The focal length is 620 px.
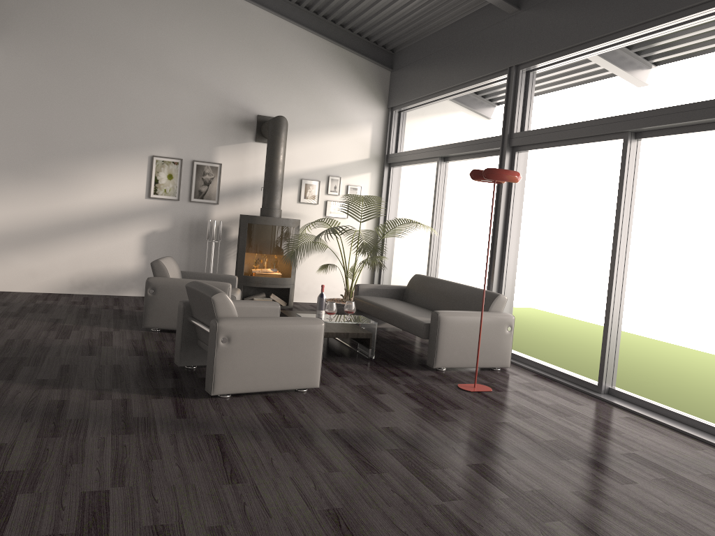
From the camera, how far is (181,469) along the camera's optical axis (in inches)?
118

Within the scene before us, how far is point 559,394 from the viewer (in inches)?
202

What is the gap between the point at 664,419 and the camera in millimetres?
4596

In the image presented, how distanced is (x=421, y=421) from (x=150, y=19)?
671 cm

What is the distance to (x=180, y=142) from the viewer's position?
8503mm

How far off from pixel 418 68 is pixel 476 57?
1.54 metres

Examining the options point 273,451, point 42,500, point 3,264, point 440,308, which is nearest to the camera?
point 42,500

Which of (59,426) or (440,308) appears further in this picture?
(440,308)

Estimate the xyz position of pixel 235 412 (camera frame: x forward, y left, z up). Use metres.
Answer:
(3.92, 0.77, -1.07)

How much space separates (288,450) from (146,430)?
2.68ft

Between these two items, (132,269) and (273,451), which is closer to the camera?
(273,451)

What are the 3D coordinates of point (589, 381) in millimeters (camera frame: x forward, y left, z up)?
(5374, -2017, -1194)

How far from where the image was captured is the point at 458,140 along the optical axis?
10.1 meters

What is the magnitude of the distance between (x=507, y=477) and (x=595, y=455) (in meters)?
0.79

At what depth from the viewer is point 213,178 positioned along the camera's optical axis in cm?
868

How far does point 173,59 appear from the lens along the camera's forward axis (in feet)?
27.5

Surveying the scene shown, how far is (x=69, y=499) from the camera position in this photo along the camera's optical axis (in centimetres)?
261

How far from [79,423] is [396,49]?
292 inches

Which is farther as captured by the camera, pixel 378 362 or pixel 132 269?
pixel 132 269

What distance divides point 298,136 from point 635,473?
676 cm

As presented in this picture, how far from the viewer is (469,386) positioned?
5071 millimetres

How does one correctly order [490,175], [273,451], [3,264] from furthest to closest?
[3,264]
[490,175]
[273,451]

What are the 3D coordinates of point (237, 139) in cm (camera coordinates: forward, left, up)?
(877, 171, 149)
